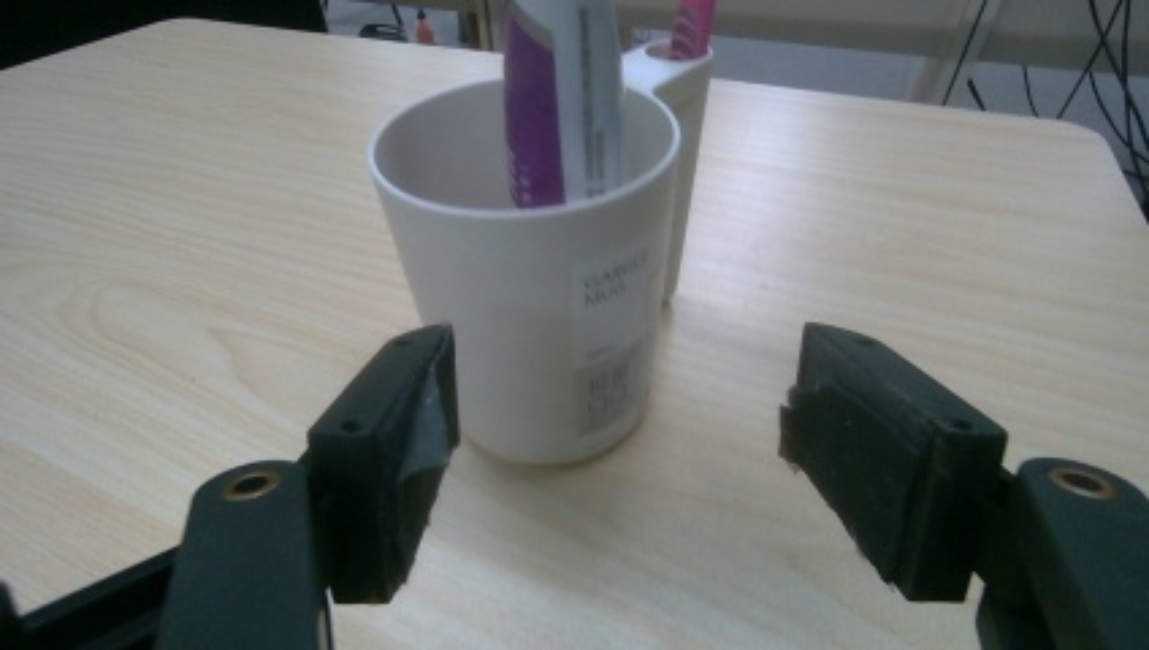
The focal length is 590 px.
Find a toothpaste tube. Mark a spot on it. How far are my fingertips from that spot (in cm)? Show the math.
Where the fingertips would meet: pixel (620, 359), depth: about 11.2 cm
Toothpaste tube: pixel (565, 55), depth: about 11.6 cm
Ahead = object depth - fingertip depth = 11.6 - 11.2 = 0.4 cm
Right of the fingertips: about -1.1 cm
Down from the fingertips: about -6.0 cm
Straight-line distance = sqrt(ahead^2 + right^2 + down^2) = sqrt(0.4^2 + (-1.1)^2 + (-6.0)^2) = 6.1 cm
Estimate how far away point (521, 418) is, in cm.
16.9
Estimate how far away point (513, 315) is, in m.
0.139
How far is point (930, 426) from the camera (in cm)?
6.7
